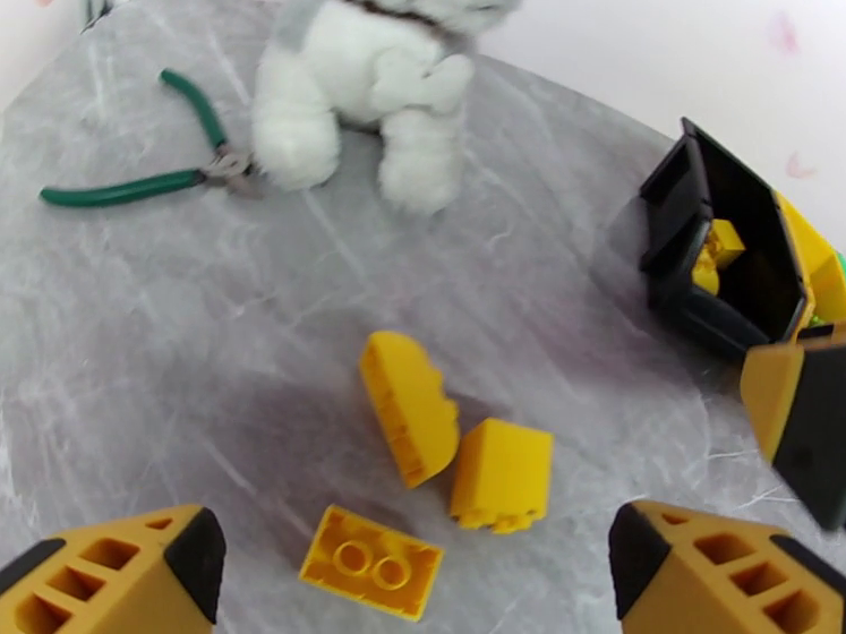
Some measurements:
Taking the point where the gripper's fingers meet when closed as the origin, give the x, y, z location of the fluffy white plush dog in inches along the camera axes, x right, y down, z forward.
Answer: -1.0, -6.6, 4.4
